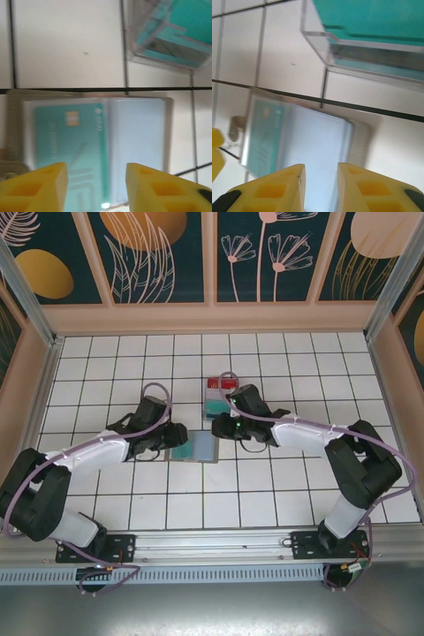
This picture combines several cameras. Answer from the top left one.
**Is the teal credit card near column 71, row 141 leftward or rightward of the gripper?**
left

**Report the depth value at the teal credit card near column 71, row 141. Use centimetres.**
13.6 centimetres

